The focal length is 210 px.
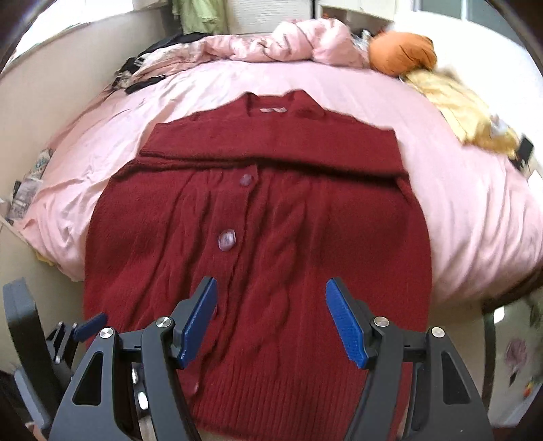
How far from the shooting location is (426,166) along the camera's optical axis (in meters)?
0.290

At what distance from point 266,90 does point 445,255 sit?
57.3 cm

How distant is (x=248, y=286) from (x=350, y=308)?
5.07 inches

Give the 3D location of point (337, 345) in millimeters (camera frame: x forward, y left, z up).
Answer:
(148, -56, -99)

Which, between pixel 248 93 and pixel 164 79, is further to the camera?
pixel 164 79

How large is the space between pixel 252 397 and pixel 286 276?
11.5cm

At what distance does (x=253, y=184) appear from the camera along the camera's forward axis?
256 mm

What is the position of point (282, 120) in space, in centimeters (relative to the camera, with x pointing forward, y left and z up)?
(34.6, -2.2, 19.5)

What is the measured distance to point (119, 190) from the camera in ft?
0.890

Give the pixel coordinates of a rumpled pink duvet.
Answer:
(305,40)

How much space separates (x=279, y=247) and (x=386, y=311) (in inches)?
5.08

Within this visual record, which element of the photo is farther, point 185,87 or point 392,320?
point 185,87

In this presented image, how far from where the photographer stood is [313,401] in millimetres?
118

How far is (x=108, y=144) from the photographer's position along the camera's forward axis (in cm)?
41.1

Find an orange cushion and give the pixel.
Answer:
[401,51]

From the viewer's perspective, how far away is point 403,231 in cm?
21.9

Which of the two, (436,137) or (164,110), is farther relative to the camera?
(164,110)

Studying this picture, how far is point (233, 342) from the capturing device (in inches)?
6.28

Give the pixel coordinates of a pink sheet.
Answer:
(468, 203)

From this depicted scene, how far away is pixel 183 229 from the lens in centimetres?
23.3
